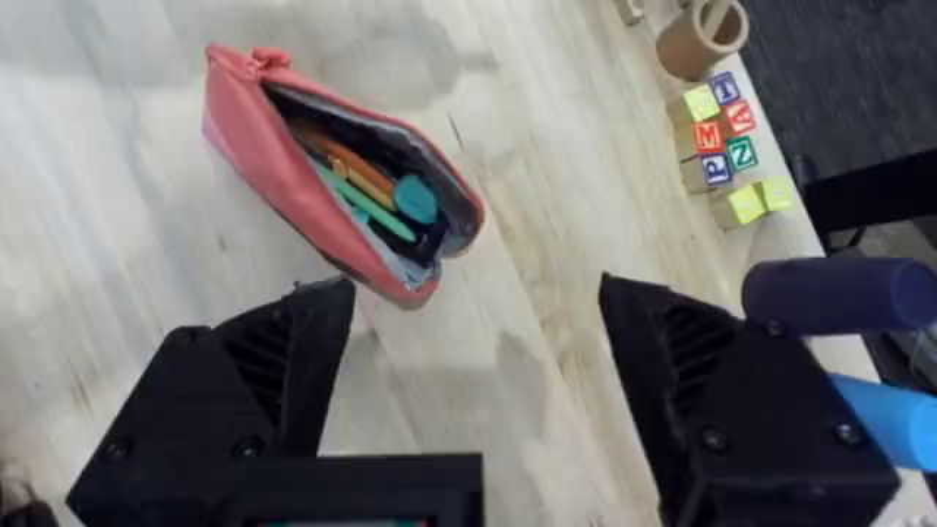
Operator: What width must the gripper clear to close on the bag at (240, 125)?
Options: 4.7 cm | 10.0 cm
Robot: 10.0 cm
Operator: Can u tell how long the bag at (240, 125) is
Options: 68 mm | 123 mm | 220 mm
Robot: 220 mm
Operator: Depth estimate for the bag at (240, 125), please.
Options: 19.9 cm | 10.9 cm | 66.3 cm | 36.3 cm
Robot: 36.3 cm
